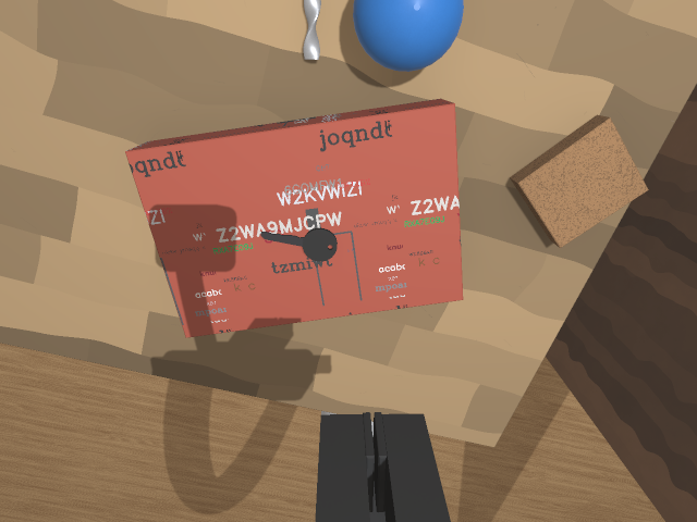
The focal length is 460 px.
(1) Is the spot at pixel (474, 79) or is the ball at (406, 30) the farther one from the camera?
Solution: the spot at pixel (474, 79)
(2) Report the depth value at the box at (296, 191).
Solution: 33.6 cm
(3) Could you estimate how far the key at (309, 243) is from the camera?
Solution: 34.8 cm
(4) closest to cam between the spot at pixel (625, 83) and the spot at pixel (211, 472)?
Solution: the spot at pixel (625, 83)
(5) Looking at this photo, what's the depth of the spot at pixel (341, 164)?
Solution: 32.9 cm
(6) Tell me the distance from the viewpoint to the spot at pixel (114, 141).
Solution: 36.1 cm
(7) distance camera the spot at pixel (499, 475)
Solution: 136.7 cm
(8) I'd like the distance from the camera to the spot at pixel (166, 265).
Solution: 35.5 cm
